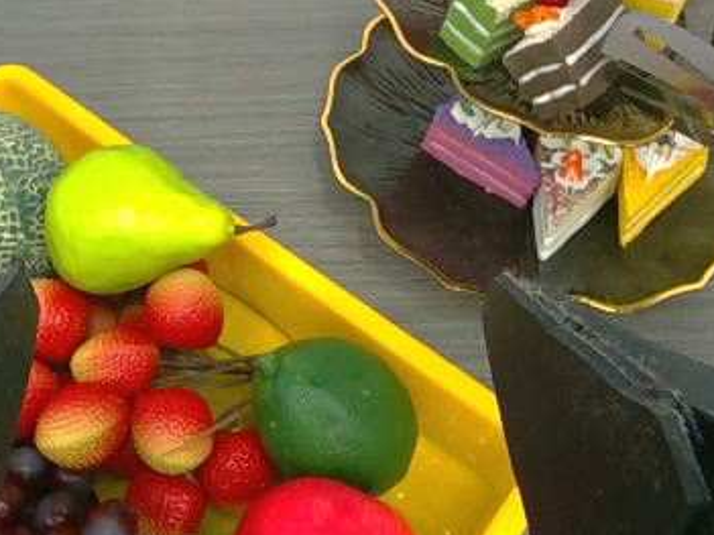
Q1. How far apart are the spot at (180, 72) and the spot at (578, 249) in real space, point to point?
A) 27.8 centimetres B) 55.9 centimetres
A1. A

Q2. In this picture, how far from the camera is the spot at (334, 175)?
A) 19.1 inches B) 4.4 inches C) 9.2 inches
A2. A

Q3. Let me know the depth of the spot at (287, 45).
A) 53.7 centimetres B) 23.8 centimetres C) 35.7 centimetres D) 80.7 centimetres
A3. A

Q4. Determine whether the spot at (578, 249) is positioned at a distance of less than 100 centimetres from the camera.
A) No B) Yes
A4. B

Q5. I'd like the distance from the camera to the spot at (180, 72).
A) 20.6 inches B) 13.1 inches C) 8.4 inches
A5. A

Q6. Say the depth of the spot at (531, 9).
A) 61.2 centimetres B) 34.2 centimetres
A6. B

